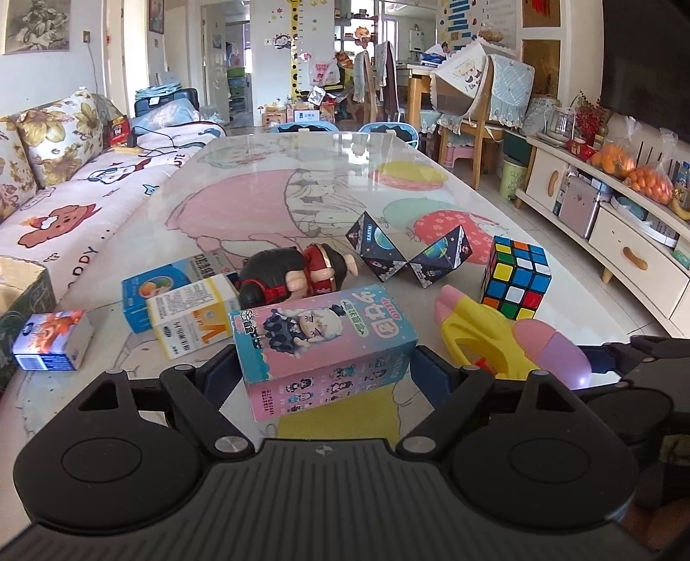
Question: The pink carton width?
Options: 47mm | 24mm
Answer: 47mm

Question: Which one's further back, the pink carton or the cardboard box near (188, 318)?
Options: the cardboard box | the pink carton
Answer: the cardboard box

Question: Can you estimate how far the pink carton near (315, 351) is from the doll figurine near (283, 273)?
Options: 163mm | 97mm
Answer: 97mm

